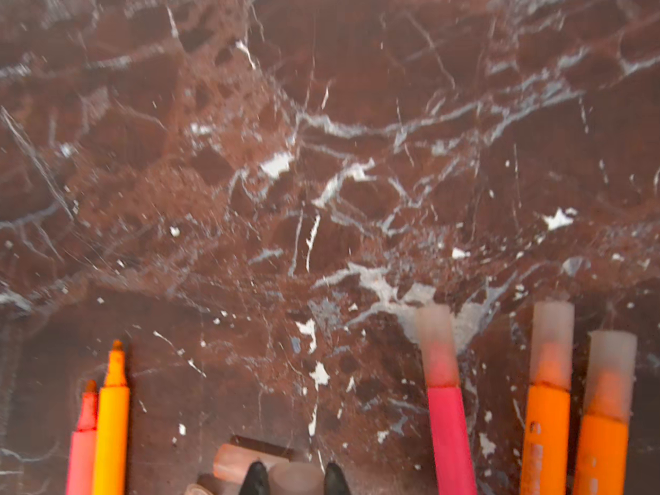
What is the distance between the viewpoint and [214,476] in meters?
0.167

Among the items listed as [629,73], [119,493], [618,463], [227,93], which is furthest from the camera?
[227,93]

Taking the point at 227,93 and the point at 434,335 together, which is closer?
the point at 434,335

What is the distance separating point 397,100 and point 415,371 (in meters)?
0.151

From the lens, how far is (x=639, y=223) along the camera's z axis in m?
0.193

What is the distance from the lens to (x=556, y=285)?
0.616ft

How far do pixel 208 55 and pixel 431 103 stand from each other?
0.165m

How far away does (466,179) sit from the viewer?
21.1cm

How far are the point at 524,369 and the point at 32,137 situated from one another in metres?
0.371

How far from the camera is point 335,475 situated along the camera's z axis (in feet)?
0.268

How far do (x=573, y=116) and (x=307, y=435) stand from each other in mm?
213

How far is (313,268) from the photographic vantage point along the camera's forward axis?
206mm

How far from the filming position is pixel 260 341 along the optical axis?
0.196 m

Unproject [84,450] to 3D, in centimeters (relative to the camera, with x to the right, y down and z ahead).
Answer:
(-13.6, 10.5, 17.6)

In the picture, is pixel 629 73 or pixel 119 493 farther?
pixel 629 73

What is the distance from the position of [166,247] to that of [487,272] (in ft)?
0.620

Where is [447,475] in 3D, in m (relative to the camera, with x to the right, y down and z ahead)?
(0.050, 0.093, 0.156)

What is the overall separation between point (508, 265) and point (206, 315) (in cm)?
16.6

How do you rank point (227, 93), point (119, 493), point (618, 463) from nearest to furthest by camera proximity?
point (618, 463) → point (119, 493) → point (227, 93)

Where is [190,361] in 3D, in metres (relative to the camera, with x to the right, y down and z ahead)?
(-0.082, 0.063, 0.197)

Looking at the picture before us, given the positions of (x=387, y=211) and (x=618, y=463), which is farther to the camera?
(x=387, y=211)

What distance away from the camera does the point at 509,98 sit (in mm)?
224

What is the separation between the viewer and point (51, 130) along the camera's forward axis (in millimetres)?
269
